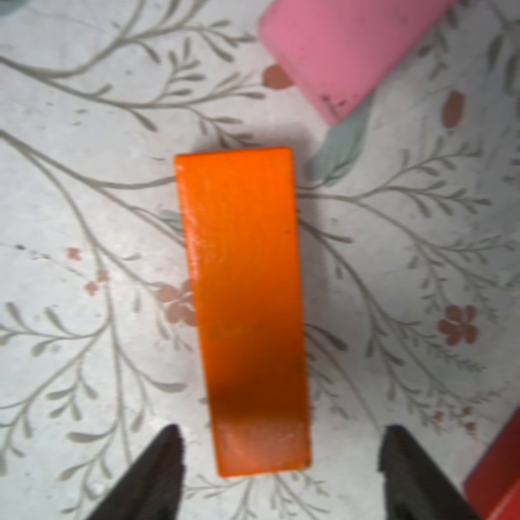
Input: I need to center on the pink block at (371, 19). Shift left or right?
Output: right
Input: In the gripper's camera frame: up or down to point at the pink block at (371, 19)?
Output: up
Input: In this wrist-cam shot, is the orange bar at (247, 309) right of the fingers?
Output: no
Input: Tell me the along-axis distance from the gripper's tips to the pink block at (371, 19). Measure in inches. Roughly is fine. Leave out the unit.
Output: 1
